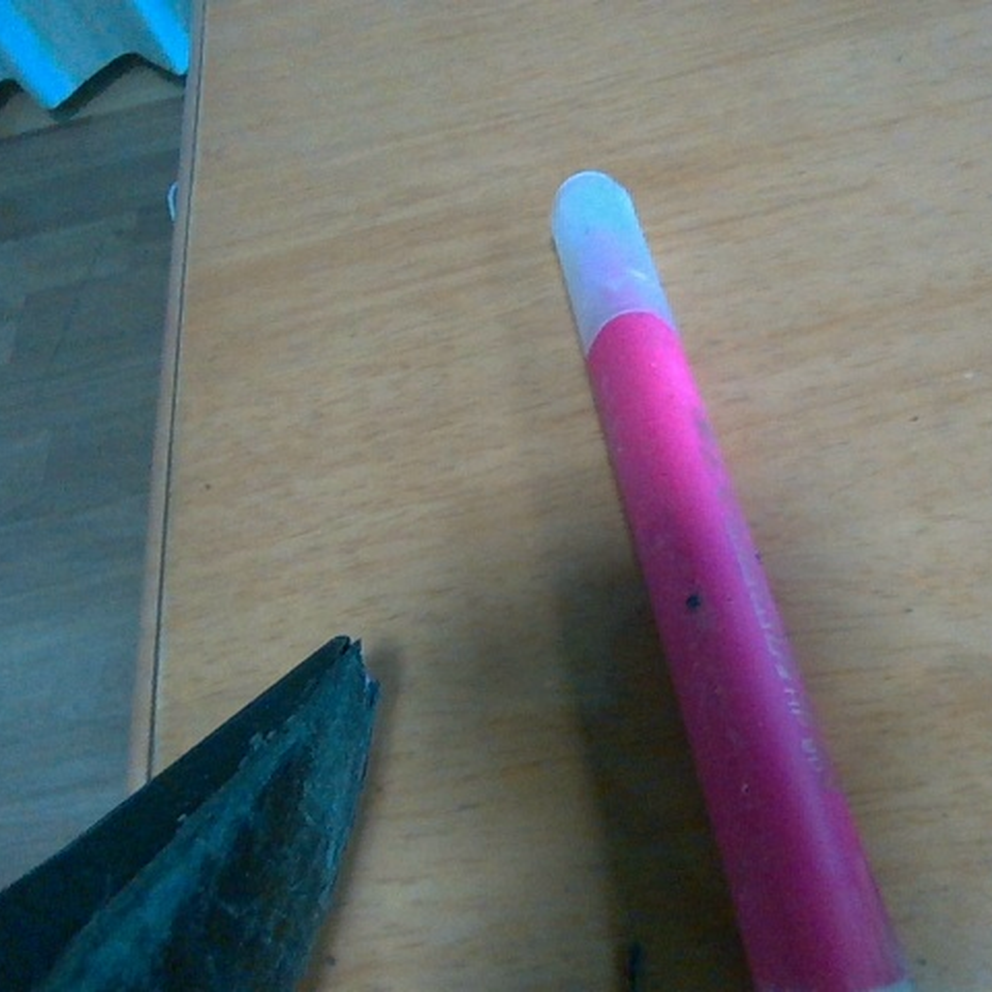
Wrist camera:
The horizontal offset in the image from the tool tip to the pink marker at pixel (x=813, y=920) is 1.1cm to the right.
